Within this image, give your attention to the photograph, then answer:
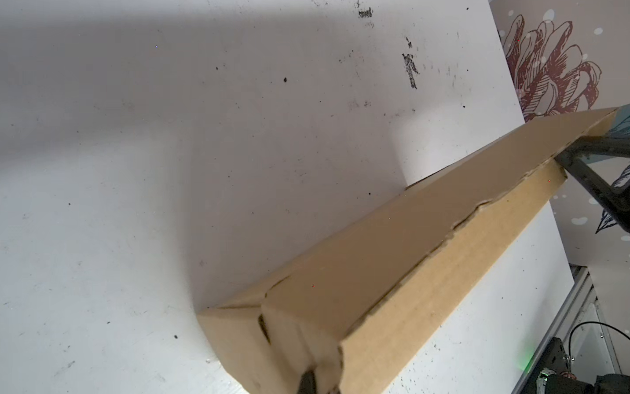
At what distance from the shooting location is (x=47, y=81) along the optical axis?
0.215 m

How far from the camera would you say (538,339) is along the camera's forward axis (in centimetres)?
50.6

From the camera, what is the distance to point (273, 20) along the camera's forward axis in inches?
12.62

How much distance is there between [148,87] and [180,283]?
0.494ft

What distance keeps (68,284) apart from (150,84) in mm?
154

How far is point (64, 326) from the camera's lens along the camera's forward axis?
19.6 centimetres

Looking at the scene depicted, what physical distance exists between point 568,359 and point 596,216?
0.912 feet

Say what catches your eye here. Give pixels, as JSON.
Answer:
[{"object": "box", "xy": [375, 269]}]

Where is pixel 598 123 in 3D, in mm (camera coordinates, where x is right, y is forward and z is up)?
(223, 236, 54)

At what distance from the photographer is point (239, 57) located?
0.966 feet

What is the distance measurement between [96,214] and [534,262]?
0.650 meters

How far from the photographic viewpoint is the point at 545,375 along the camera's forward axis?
468 mm

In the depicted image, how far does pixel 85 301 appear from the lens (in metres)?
0.204

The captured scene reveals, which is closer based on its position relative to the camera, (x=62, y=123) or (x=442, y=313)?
(x=442, y=313)

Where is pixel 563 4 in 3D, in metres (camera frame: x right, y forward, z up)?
(0.444, 0.547, 0.319)

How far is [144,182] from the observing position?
235 millimetres

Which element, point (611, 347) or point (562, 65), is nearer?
point (562, 65)

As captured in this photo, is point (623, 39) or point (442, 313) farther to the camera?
point (623, 39)
